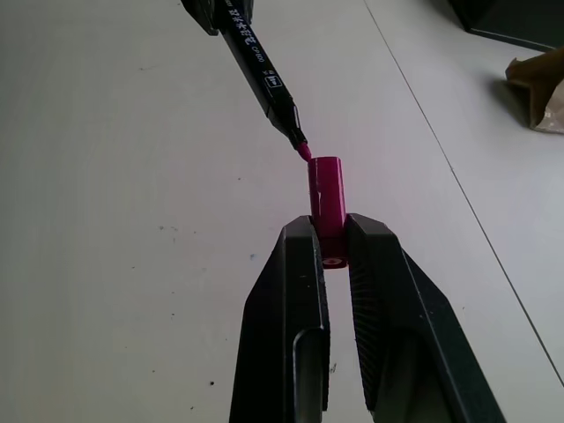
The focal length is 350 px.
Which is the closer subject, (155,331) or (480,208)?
(155,331)

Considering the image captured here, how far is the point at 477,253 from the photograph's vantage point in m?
0.262

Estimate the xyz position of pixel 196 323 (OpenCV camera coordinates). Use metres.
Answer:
(-0.043, 0.060, 0.180)

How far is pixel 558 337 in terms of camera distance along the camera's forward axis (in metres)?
0.242

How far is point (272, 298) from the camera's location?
0.216 feet

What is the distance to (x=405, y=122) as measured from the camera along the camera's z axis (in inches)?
12.61

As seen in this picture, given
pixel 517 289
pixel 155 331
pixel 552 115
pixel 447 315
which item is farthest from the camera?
pixel 552 115

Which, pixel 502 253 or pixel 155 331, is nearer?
pixel 155 331

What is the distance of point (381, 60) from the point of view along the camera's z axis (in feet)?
1.192

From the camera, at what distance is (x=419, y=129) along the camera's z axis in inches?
12.66

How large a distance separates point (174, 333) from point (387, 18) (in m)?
0.417

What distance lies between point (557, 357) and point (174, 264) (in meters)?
0.261

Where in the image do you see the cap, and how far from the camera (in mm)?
(327,191), 102 mm

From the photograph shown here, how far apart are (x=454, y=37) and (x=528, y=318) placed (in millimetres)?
354

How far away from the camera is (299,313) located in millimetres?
62

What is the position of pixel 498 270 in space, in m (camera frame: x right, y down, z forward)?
(0.167, 0.046, 0.260)

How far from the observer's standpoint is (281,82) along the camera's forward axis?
129 millimetres
